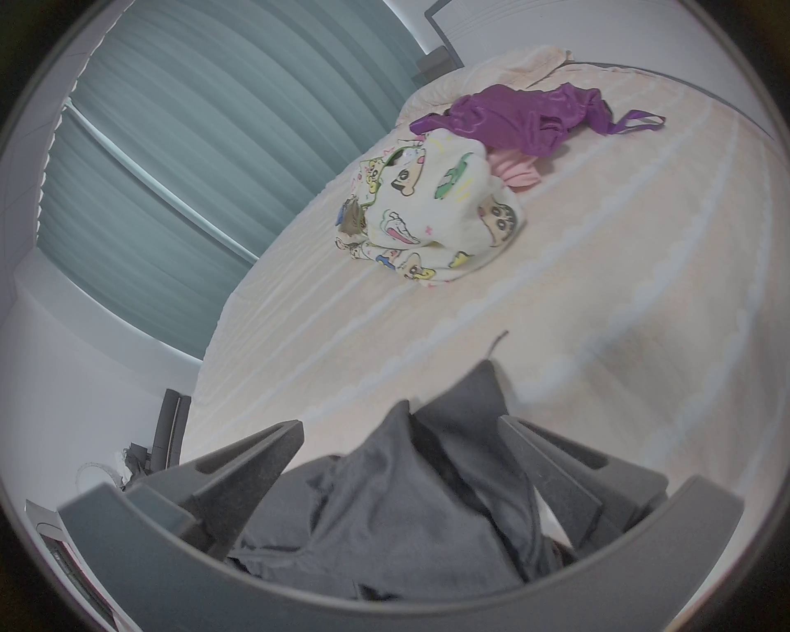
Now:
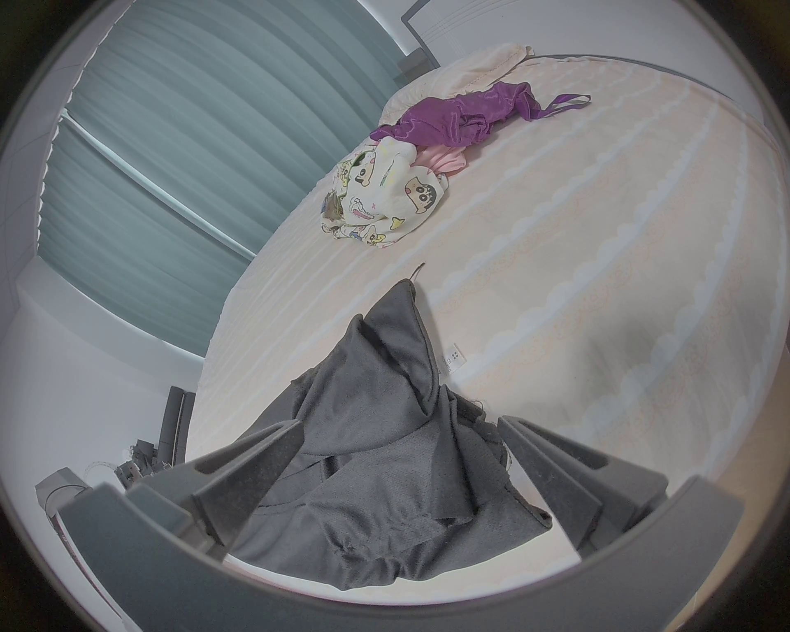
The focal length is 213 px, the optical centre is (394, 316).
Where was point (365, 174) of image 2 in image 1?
[408, 179]
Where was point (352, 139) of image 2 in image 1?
[366, 140]
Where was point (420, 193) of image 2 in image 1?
[496, 217]
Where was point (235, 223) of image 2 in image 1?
[238, 223]
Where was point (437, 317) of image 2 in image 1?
hidden
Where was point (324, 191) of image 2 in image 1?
[339, 195]
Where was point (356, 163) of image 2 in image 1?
[390, 162]
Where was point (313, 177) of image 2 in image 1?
[321, 178]
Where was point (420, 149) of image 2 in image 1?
[488, 152]
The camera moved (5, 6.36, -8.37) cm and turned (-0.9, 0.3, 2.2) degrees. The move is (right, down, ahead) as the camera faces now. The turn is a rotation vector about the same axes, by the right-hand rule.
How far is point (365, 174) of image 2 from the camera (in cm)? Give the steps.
Match in image 1: (408, 179)
Lens distortion: too large to triangulate
Depth by eye ≈ 27.4 cm
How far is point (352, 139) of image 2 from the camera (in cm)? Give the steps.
Match in image 1: (366, 140)
Lens distortion: too large to triangulate
Depth by eye ≈ 117.1 cm
